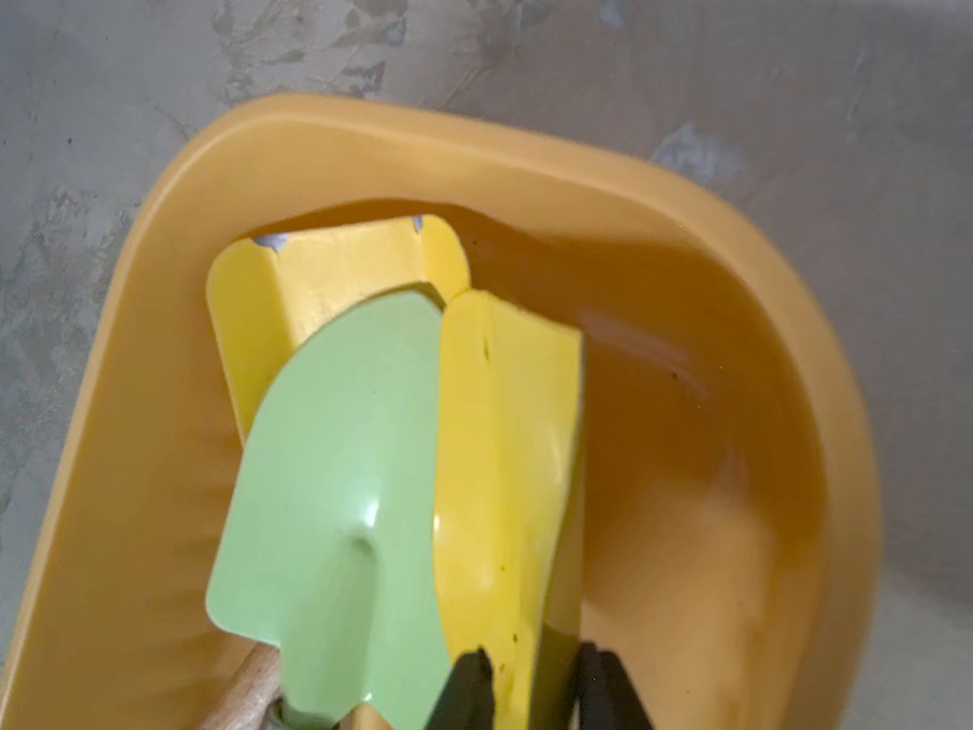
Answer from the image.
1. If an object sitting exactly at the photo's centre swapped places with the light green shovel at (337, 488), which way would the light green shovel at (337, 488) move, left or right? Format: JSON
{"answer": "right"}
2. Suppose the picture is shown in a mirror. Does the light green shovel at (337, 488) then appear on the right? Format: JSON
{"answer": "yes"}
